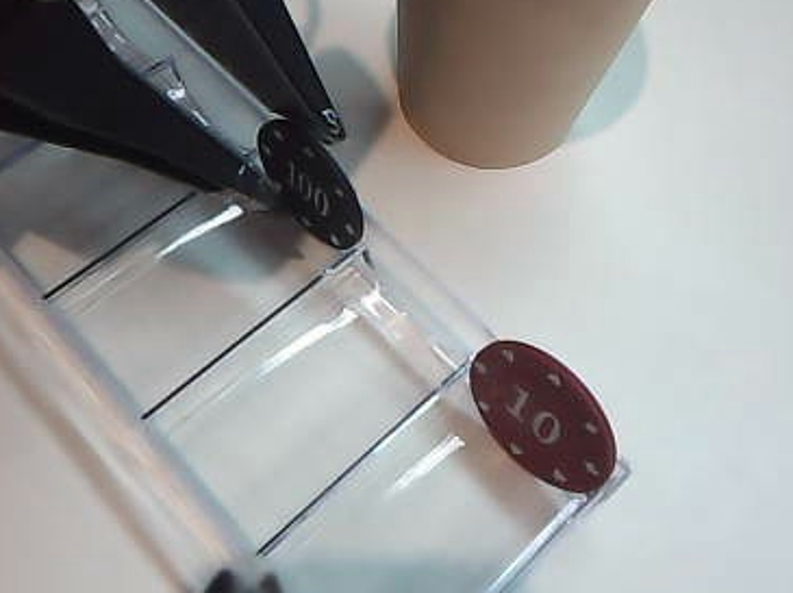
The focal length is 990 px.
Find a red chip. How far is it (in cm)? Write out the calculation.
Pixel: (539, 411)
Edge pixels: (485, 350), (602, 484)
Size in the image = √((602 − 485)² + (484 − 350)²) = 178 px
Actual size ≈ 3.7 cm
Distance = focal length × actual size / size in the image = 990 × 3.7 / 178 = 20.6 cm
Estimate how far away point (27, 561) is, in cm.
22.2
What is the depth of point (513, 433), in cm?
23.0
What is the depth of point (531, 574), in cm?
22.4
